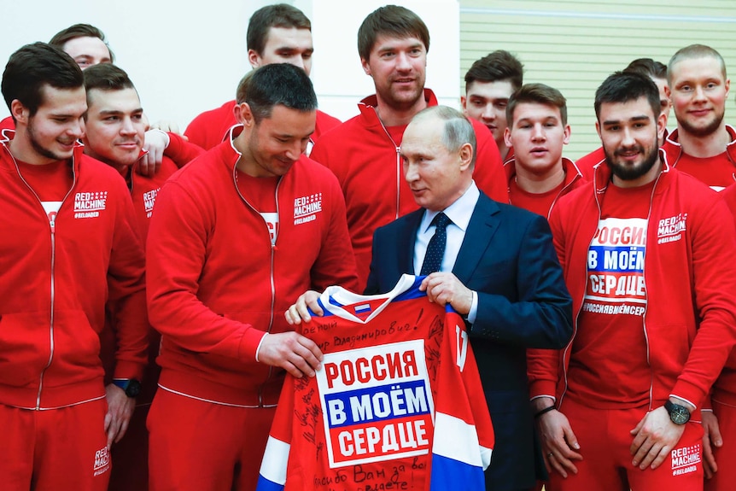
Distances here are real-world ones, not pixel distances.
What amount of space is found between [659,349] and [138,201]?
8.11 feet

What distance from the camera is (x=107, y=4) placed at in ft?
22.1

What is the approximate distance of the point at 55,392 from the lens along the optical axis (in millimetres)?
3455

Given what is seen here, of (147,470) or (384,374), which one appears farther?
(147,470)

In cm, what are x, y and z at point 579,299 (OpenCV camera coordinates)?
(91, 23, 371)

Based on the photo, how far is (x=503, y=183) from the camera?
4.08 meters

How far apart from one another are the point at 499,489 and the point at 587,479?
2.03 ft

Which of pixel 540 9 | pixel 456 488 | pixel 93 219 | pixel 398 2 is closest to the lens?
pixel 456 488

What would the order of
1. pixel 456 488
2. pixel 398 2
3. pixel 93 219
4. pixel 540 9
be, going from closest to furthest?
pixel 456 488 < pixel 93 219 < pixel 398 2 < pixel 540 9

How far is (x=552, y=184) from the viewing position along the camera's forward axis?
4.43 meters

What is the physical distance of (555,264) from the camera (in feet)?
10.9

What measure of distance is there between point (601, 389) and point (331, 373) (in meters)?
1.19

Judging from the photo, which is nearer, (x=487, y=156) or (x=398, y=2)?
(x=487, y=156)

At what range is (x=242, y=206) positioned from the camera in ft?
11.5

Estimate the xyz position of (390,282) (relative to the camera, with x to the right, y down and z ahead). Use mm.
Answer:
(90, 147, 3447)

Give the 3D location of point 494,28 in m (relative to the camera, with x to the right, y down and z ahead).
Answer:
(1.29, -2.21, 8.80)

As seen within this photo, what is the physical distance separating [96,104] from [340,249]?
52.6 inches

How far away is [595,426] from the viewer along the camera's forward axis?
11.9ft

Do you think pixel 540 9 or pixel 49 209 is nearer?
pixel 49 209

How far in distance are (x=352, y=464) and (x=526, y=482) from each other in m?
0.66

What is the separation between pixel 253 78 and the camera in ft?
11.4

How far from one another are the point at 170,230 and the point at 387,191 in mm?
1119

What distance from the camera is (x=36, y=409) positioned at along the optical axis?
3416mm
